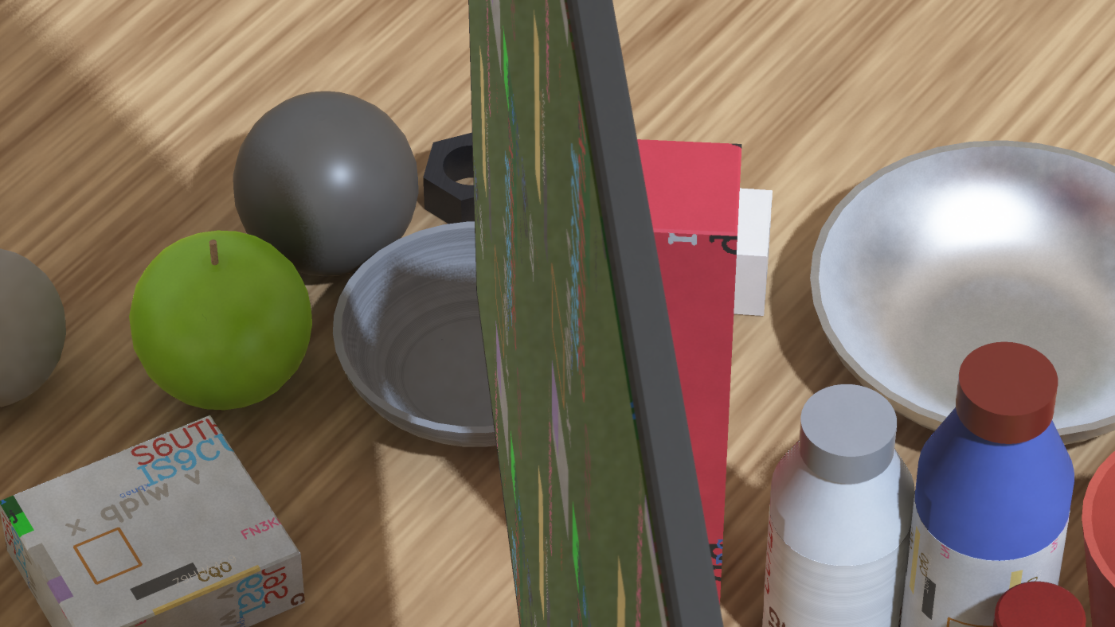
Does the bowl at (975, 275) appear closer to the camera than the bottle at (988, 492) in this picture?
(A) No (B) Yes
A
What's the distance from my viewpoint to the spot at pixel (440, 529)?
(A) 2.33 meters (B) 0.68 meters (C) 1.26 meters (D) 4.33 meters
C
How far does the camera sit from the ball at (326, 181)?
(A) 8.79 meters (B) 2.45 meters (C) 1.29 meters (D) 4.64 meters
C
Give me the depth of the spot at pixel (737, 347).
(A) 2.44 meters (B) 0.71 meters (C) 1.32 meters (D) 0.38 meters
C
depth check: the spot at pixel (343, 274) beyond the spot at pixel (1020, 382)?
(A) Yes (B) No
A
Compute the depth of the spot at pixel (707, 364) in camera coordinates.
(A) 1.14 meters (B) 0.80 meters
A
What is the distance between the camera and the spot at pixel (181, 511)?
(A) 0.65 meters (B) 2.34 meters (C) 0.34 meters (D) 1.23 meters
D
If I'm looking through this camera, how far away is the spot at pixel (243, 400)?
(A) 0.28 meters (B) 1.27 meters (C) 0.46 meters (D) 0.76 meters
B
